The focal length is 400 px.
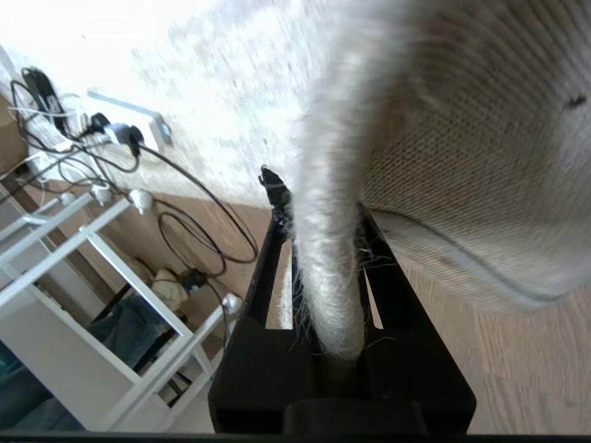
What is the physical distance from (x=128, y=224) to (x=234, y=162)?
701mm

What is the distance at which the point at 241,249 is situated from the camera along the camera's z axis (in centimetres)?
85.0

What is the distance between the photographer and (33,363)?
1.101 metres

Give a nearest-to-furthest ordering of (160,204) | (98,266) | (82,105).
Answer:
(82,105)
(160,204)
(98,266)

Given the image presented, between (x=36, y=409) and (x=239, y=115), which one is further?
(x=36, y=409)

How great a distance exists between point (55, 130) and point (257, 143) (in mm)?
684

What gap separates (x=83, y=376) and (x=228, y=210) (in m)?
0.672

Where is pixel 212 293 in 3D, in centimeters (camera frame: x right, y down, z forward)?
(-23.8, 20.8, 114.4)

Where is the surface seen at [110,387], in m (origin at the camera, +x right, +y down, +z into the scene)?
(-0.469, 0.423, 0.993)

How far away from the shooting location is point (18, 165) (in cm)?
136.0

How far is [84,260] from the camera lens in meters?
1.937

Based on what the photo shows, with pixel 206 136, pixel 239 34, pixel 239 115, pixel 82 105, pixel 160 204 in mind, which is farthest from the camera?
pixel 160 204

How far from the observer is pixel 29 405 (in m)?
1.163

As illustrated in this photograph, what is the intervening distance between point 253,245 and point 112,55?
41.3 cm

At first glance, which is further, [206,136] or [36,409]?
[36,409]

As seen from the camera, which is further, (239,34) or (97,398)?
(97,398)

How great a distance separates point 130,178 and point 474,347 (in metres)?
0.789

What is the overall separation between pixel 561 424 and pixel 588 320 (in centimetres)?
25.5

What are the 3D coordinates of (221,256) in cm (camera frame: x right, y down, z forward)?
(-17.3, 8.4, 93.6)

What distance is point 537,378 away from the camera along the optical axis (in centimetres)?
56.4

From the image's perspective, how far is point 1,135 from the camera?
1.093 m

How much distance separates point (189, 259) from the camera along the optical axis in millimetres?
1083

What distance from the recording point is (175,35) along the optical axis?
20.48 inches
